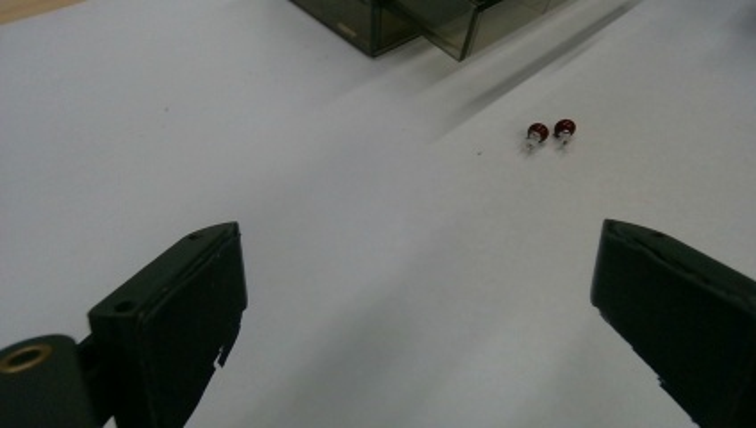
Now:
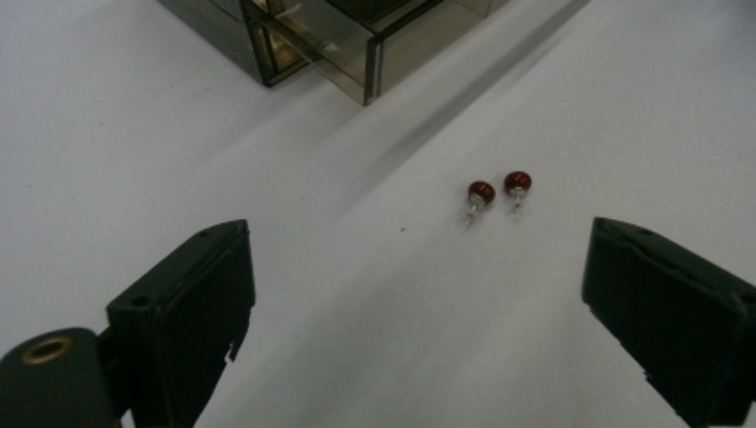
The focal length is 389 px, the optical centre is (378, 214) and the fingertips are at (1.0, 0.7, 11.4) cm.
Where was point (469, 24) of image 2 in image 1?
[531, 17]
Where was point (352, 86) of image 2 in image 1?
[452, 49]
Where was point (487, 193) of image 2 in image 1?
[543, 132]
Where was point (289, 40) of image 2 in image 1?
[402, 18]
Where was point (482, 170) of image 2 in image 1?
[537, 121]
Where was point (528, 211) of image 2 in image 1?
[572, 150]
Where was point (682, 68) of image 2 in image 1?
[692, 67]
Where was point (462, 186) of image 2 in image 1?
[522, 129]
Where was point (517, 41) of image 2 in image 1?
[562, 40]
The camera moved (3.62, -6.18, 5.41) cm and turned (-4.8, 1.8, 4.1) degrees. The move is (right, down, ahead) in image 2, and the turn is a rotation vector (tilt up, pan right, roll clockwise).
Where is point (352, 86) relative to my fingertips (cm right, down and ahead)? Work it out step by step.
In image 1: (452, 49)
Lens distortion: small
Without the rotation = (452, 49) rotated by (4.8, -1.8, -4.1) degrees = (429, 5)
Parallax in y = 5 - 86 = -81 px
Pixels from centre = 5 - 214 = -209 px
Depth = (focal length * move down - pixels from centre * move ahead) / parallax = (389 * (-6.18) - (-209) * 5.41) / (-81) = (-2404.02 - (-1130.69)) / (-81) = -1273.33 / (-81) = 15.7 cm
Right of the camera = (x - centre x) * depth / focal length = (352 - 378) * 15.7 / 389 = -1.0 cm
Down from the camera = (y - centre y) * depth / focal length = (86 - 214) * 15.7 / 389 = -5.2 cm
Offset = (right, down, depth) - fingertips = (-1.0, -5.2, 15.7) - (1.0, 0.7, 11.4) = (-2.0, -5.9, 4.3) cm
If I closed now, would that point be between the fingertips? no
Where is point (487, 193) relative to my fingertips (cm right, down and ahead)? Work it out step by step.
In image 1: (543, 132)
Lens distortion: small
Without the rotation = (543, 132) rotated by (4.8, -1.8, -4.1) degrees = (525, 87)
Parallax in y = 87 - 193 = -106 px
Pixels from centre = 87 - 214 = -127 px
Depth = (focal length * move down - pixels from centre * move ahead) / parallax = (389 * (-6.18) - (-127) * 5.41) / (-106) = (-2404.02 - (-687.07)) / (-106) = -1716.95 / (-106) = 16.2 cm
Right of the camera = (x - centre x) * depth / focal length = (487 - 378) * 16.2 / 389 = 4.5 cm
Down from the camera = (y - centre y) * depth / focal length = (193 - 214) * 16.2 / 389 = -0.9 cm
Offset = (right, down, depth) - fingertips = (4.5, -0.9, 16.2) - (1.0, 0.7, 11.4) = (3.5, -1.6, 4.8) cm
If I closed now, would that point be between the fingertips? no
